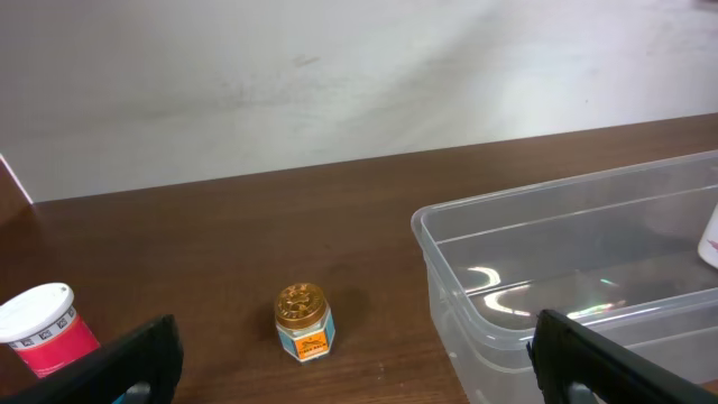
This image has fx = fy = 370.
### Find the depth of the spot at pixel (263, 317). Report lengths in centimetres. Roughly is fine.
That's 34 cm.

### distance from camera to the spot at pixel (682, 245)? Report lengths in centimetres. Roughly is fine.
I'd say 34 cm.

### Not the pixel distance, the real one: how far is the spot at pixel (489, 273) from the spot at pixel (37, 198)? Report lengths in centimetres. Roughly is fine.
About 74 cm, straight-line.

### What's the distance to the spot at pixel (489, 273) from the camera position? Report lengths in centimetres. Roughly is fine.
Close to 32 cm.

